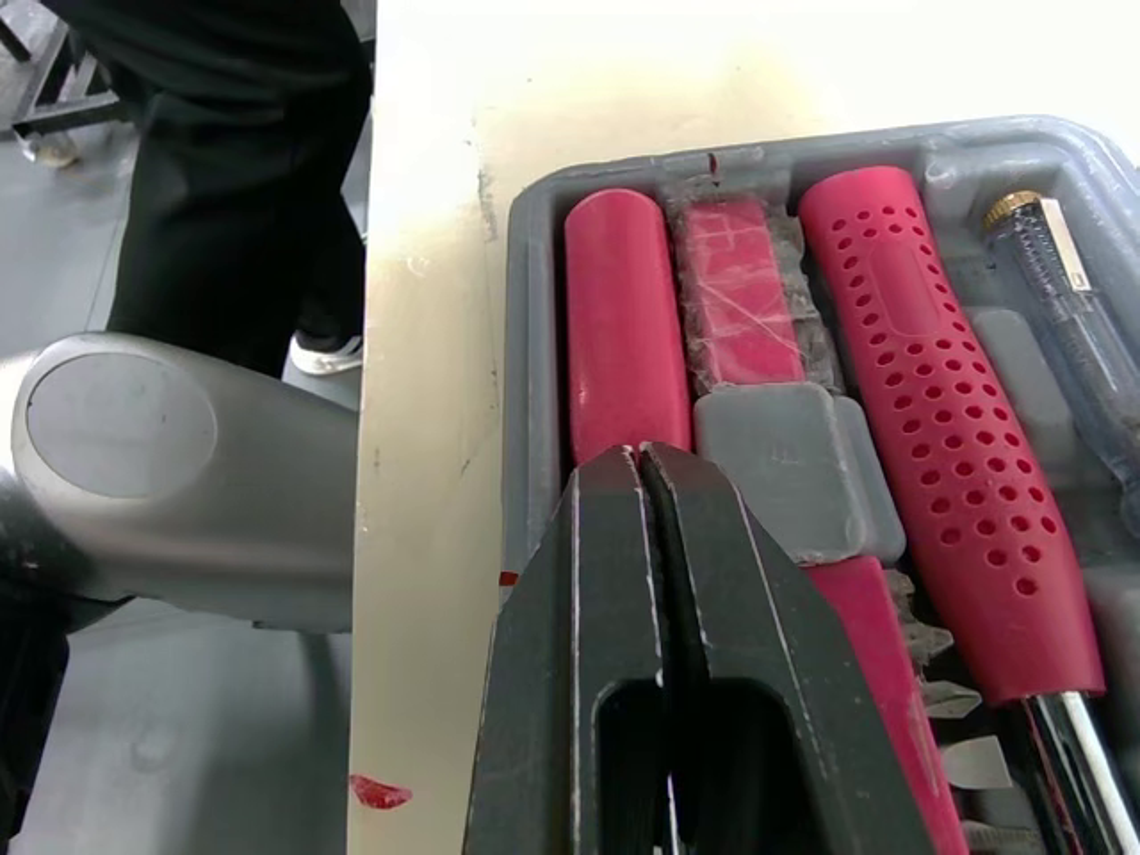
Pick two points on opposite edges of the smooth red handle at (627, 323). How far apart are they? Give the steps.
Actual size: about 2.0 cm
Endpoints: (566, 330), (678, 318)
Size in pixels = sqrt((678 - 566)^2 + (330 - 318)^2) = 113 px
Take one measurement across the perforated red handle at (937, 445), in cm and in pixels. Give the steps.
Actual size: about 2.1 cm
Endpoints: (884, 464), (1016, 417)
Size in pixels = sqrt((1016 - 884)^2 + (464 - 417)^2) = 140 px
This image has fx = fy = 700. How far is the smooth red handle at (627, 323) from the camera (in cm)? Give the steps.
Distance from the camera = focal length * actual size / size in pixels = 700 * 2.0 / 113 = 12.4 cm
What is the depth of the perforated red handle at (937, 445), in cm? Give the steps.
Distance from the camera = focal length * actual size / size in pixels = 700 * 2.1 / 140 = 10.5 cm
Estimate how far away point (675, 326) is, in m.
0.126
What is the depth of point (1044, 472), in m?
0.111
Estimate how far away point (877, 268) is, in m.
0.125
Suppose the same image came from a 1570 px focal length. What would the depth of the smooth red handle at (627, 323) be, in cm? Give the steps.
Distance from the camera = focal length * actual size / size in pixels = 1570 * 2.0 / 113 = 27.8 cm
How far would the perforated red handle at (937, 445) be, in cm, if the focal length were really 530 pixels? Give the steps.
Distance from the camera = focal length * actual size / size in pixels = 530 * 2.1 / 140 = 8.0 cm
